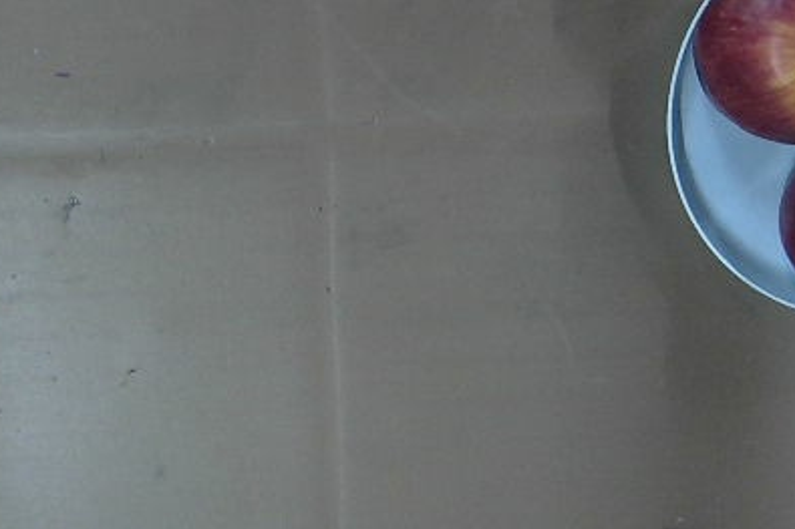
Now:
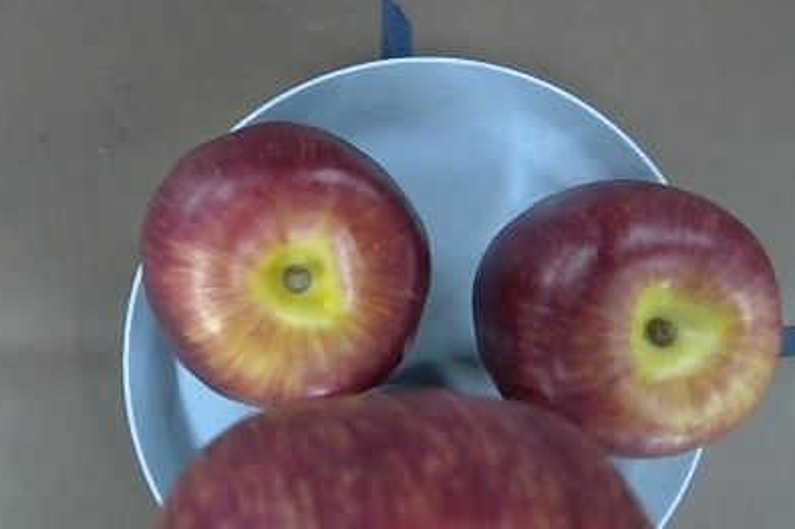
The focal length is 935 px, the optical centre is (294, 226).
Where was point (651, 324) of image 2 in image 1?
out of view
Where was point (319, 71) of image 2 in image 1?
out of view
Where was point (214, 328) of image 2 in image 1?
[792, 78]
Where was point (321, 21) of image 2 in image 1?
out of view
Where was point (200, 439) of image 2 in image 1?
[704, 179]
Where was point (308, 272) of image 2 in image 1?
out of view
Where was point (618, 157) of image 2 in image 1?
out of view
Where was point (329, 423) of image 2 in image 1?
out of view
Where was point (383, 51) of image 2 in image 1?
out of view
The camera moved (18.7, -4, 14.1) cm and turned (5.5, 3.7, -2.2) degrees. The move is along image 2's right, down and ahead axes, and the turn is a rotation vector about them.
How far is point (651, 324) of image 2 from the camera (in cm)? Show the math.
In image 1: out of view, so can't triangulate
Estimated depth ≈ 24.0 cm
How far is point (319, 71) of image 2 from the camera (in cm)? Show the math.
In image 1: out of view, so can't triangulate
Estimated depth ≈ 30.0 cm
